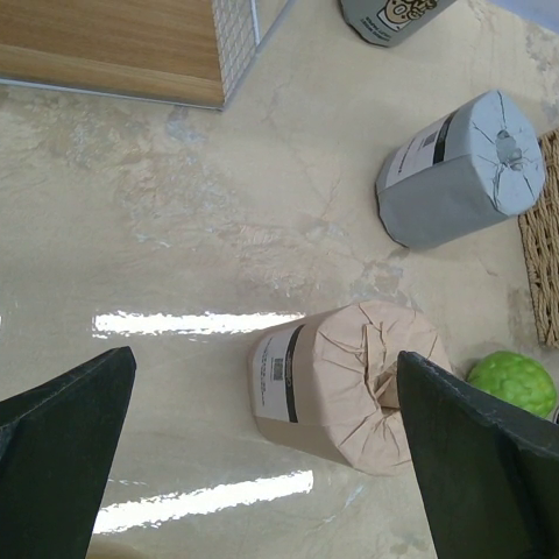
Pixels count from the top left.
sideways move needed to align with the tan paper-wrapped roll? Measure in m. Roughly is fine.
0.03 m to the right.
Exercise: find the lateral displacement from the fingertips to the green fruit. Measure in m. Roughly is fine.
0.21 m to the right.
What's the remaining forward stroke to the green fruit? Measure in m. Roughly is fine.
0.13 m.
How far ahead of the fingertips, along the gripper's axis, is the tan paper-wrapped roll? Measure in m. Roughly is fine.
0.05 m.
